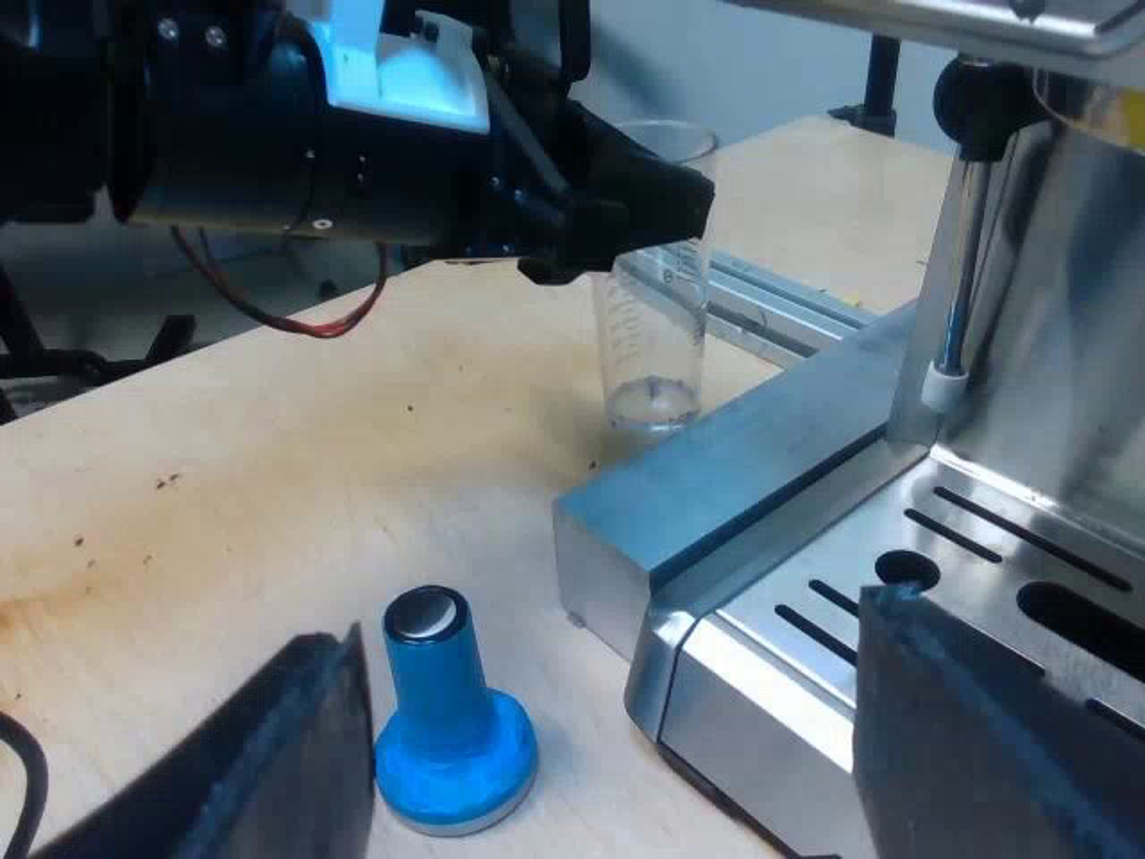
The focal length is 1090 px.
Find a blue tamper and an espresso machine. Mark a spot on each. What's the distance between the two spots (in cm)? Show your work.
Blue tamper: at (449, 716), depth ≈ 31.9 cm
Espresso machine: at (1002, 537), depth ≈ 34.0 cm
Gap in the image plane ≈ 17.6 cm
Depth gap = 34.0 − 31.9 = 2.1 cm
Straight-line distance = √(gap in the image plane² + depth gap²) = √(17.6² + 2.1²) = 17.7 cm
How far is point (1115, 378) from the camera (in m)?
0.318
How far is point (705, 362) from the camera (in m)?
0.539
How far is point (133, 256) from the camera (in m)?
2.338
